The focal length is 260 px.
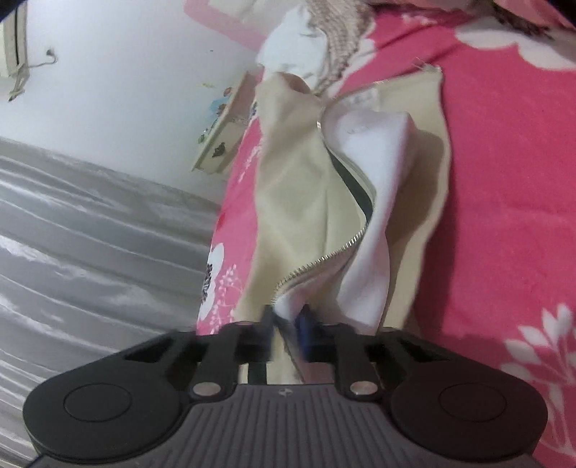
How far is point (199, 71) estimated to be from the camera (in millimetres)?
1306

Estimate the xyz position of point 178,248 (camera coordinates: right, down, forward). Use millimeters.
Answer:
(-614, 35, 1449)

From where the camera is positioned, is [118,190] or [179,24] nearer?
[179,24]

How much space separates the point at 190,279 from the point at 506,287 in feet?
5.004

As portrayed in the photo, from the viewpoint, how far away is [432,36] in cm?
23.2

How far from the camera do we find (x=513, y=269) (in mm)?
127

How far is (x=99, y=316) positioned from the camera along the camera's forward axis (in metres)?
1.119

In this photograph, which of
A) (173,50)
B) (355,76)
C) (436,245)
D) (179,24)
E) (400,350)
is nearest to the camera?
(400,350)

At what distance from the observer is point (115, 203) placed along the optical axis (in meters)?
1.305

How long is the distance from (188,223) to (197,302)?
47.2 centimetres

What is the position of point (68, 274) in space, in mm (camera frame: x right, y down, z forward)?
(-1143, 168, 1060)

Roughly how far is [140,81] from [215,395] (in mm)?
1849

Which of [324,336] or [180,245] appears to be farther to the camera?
[180,245]

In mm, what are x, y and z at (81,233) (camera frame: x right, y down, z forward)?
(-1114, -49, 1148)

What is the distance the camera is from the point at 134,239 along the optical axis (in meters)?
1.325

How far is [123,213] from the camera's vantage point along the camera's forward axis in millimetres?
1321

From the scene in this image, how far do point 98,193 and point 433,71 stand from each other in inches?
64.05

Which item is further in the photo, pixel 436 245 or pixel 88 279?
pixel 88 279

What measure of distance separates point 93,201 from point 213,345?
1.597 metres

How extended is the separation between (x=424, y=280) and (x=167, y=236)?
57.80 inches

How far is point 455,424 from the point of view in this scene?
0.039 metres

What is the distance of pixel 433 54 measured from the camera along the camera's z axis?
226mm

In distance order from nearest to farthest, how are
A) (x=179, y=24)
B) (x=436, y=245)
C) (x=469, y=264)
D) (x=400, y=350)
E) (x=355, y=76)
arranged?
(x=400, y=350)
(x=469, y=264)
(x=436, y=245)
(x=355, y=76)
(x=179, y=24)
